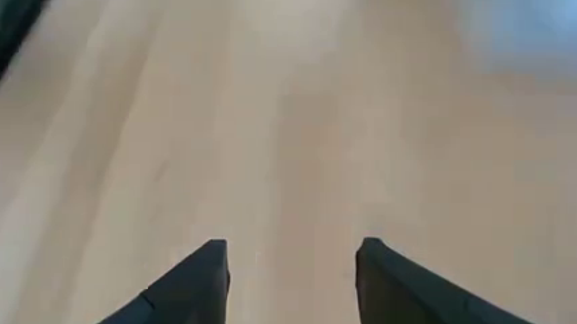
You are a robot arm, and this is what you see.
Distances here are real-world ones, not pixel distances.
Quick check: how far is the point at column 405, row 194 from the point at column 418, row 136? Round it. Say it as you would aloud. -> Two inches.
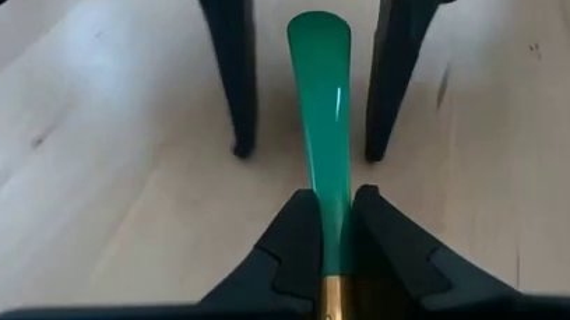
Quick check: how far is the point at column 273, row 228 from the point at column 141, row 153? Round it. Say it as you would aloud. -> Four inches.
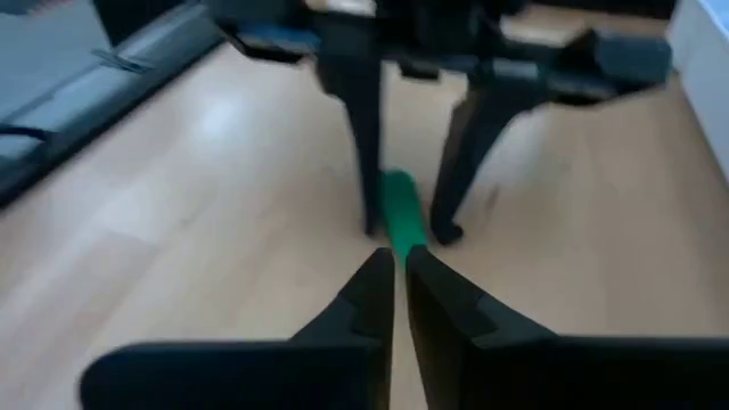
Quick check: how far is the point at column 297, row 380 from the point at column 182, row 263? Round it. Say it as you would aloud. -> Six inches.
